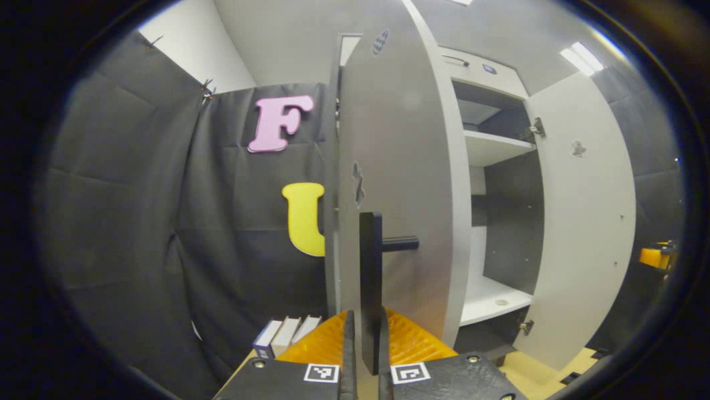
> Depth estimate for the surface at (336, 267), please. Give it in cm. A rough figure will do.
The surface at (336, 267) sits about 35 cm away.
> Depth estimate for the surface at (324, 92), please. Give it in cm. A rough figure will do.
The surface at (324, 92) sits about 98 cm away.
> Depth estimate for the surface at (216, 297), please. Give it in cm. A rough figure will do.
The surface at (216, 297) sits about 74 cm away.
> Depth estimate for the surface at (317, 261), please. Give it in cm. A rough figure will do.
The surface at (317, 261) sits about 86 cm away.
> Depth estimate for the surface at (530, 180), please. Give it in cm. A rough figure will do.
The surface at (530, 180) sits about 46 cm away.
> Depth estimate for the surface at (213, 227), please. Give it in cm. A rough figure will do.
The surface at (213, 227) sits about 79 cm away.
